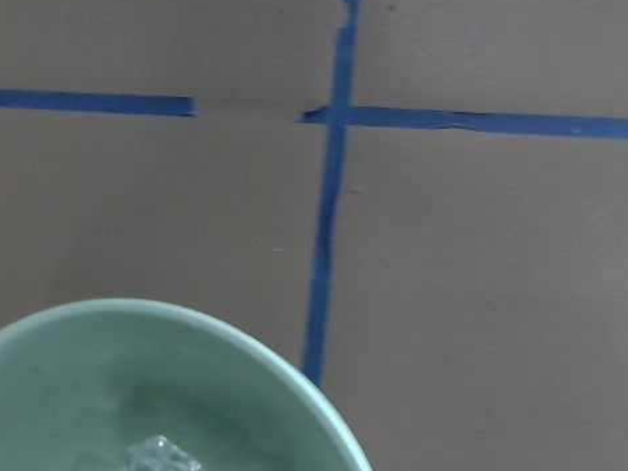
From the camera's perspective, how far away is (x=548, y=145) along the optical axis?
0.289 metres

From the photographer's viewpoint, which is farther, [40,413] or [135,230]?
[135,230]

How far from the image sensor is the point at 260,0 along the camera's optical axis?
1.033ft

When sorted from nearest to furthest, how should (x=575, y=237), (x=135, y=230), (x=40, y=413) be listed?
(x=40, y=413), (x=575, y=237), (x=135, y=230)

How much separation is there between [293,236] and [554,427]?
0.482 ft

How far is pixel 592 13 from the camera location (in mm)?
296

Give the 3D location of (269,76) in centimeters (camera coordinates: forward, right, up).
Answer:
(30.8, -2.2, 7.9)

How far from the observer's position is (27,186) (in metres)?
0.313

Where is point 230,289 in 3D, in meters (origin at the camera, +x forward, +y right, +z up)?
(0.295, -0.040, -0.026)

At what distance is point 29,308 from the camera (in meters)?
0.304

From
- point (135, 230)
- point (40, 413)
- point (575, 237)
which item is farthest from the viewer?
point (135, 230)

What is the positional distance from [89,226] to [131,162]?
0.037 meters

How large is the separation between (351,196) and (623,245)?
0.128 metres

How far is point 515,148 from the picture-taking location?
0.290m

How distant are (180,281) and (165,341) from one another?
0.350ft

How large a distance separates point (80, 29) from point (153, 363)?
0.206 metres

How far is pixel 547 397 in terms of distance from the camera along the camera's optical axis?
0.272 meters

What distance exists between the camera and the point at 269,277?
294 millimetres

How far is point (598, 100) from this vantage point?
0.949ft

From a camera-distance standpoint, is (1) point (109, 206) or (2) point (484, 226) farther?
(1) point (109, 206)

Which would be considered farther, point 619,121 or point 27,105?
point 27,105

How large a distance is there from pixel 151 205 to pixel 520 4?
207 millimetres

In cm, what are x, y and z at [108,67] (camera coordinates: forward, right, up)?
(31.8, -10.5, 8.6)
